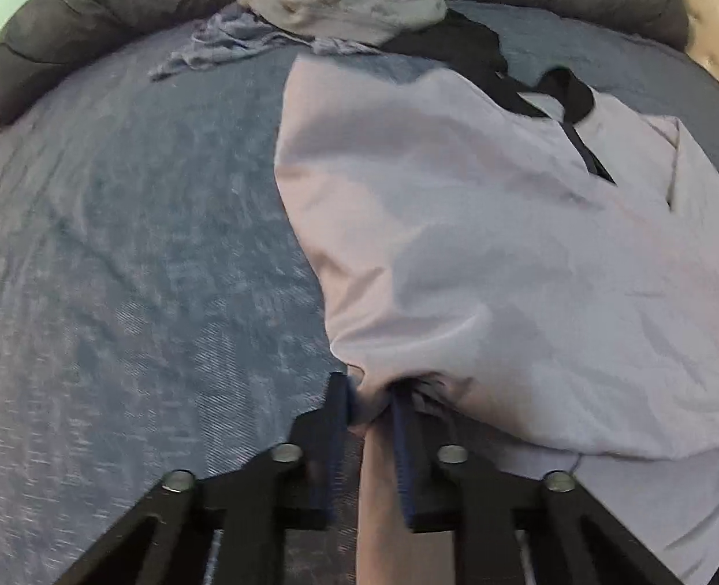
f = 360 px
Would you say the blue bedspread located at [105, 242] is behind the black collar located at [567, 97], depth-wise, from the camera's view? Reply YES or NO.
NO
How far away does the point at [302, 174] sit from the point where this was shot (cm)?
17.5 cm
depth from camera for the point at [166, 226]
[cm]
21.6 cm
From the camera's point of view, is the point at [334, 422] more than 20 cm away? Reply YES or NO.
NO
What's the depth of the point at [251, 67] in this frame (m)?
0.330 m
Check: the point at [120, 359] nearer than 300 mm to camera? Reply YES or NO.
YES
